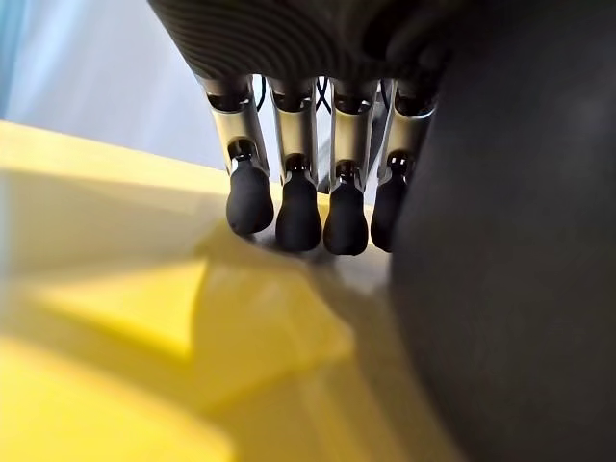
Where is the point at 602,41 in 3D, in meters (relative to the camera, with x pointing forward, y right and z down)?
(0.049, 0.047, -0.034)

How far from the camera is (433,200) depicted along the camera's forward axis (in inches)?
3.14

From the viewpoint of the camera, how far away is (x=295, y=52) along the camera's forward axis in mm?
68

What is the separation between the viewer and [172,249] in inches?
3.65

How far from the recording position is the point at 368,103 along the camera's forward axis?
10.7 centimetres

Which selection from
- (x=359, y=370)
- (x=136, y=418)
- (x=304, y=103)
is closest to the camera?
(x=136, y=418)

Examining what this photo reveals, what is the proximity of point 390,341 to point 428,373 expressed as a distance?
0.53 inches

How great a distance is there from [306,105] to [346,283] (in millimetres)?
65

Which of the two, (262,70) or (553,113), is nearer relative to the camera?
(553,113)

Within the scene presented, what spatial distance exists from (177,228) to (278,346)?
0.06m

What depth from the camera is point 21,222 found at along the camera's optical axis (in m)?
0.08

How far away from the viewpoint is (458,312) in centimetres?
6.9

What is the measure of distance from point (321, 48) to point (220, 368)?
71mm

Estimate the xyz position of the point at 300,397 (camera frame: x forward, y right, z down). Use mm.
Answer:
(61, -3, 30)

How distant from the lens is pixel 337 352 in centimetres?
7.6

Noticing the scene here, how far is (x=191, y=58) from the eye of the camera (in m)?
0.07

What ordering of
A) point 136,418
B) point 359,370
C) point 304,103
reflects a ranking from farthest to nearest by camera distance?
point 304,103 → point 359,370 → point 136,418

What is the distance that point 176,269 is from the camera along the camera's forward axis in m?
0.09

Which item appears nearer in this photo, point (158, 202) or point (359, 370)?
point (359, 370)

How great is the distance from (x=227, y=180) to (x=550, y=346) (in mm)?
165

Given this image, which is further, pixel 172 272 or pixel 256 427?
pixel 172 272

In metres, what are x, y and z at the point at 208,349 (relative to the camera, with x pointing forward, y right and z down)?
(0.065, -0.023, 0.022)
